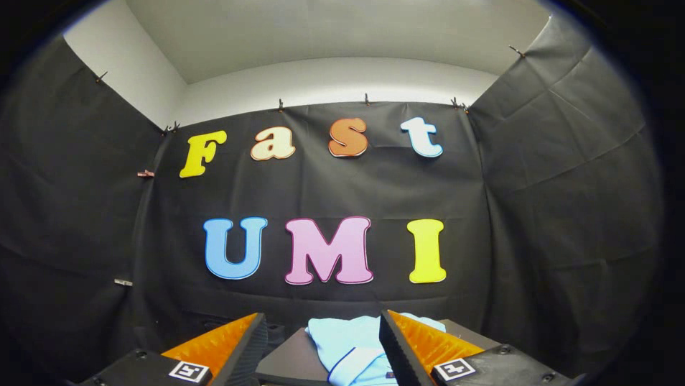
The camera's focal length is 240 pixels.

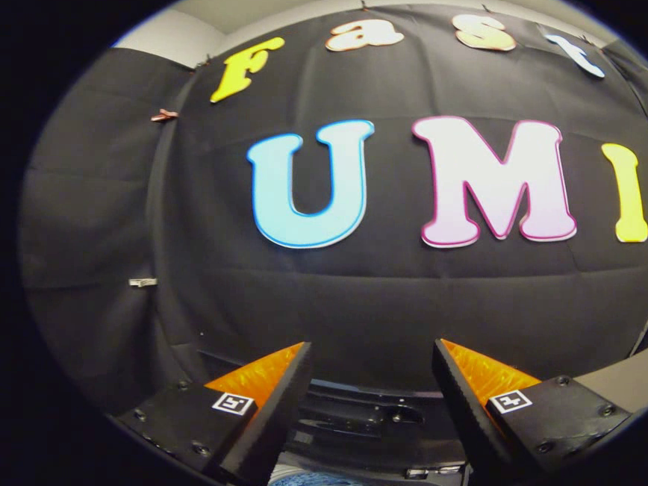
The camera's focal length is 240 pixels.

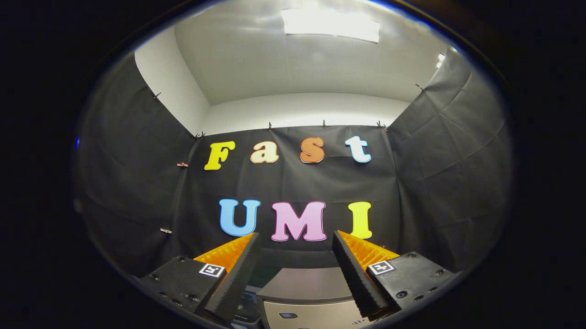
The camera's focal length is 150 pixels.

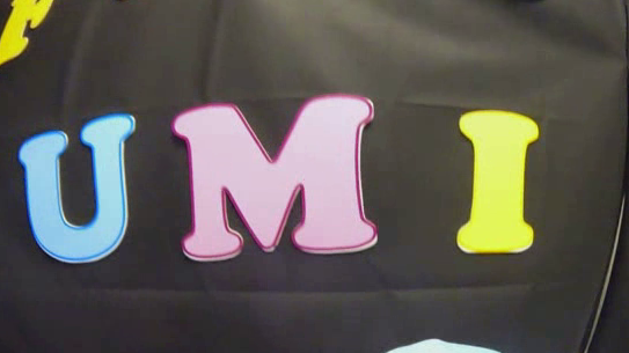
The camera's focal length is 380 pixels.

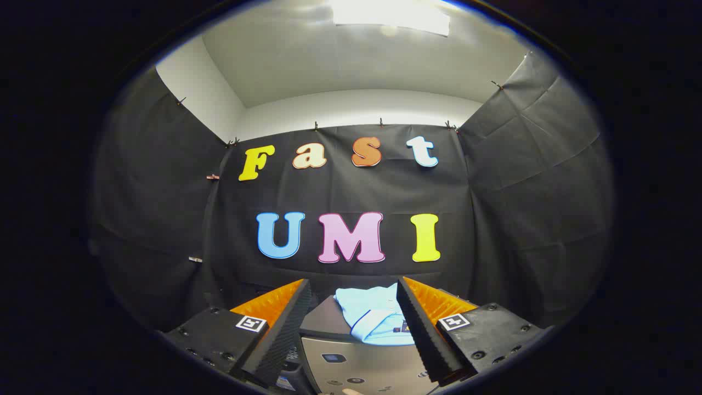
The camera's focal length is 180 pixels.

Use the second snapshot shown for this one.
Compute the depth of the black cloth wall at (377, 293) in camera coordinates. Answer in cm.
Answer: 50.8 cm
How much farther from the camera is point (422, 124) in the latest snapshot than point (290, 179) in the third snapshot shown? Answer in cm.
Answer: 16.2 cm
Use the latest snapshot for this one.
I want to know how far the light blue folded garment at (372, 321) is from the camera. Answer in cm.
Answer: 28.7 cm
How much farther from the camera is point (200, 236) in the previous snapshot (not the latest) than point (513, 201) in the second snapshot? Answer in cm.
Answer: 28.5 cm
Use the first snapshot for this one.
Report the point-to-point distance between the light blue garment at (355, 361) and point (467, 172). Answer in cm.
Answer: 107.2 cm
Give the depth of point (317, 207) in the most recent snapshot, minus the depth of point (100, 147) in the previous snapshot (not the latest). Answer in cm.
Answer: 34.4 cm
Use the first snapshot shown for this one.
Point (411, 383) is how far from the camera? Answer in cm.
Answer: 6.4 cm
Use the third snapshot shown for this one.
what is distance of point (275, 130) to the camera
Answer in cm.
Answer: 122.8 cm
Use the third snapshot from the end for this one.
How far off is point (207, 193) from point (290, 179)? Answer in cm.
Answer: 68.6 cm
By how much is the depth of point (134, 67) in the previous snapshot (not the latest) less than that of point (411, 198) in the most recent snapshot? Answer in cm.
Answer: 32.1 cm
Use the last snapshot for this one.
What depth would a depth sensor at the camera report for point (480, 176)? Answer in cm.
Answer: 89.4 cm
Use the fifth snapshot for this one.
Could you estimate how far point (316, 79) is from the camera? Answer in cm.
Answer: 181.8 cm
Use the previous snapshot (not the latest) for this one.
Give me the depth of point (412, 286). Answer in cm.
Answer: 64.8 cm
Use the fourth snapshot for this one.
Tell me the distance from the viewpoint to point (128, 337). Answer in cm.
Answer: 67.5 cm
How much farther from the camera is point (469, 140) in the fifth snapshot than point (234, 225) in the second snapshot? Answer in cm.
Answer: 33.4 cm
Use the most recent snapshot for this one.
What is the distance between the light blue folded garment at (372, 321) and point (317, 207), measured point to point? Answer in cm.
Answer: 82.0 cm
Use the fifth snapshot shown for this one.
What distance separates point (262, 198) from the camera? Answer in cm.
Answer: 107.6 cm
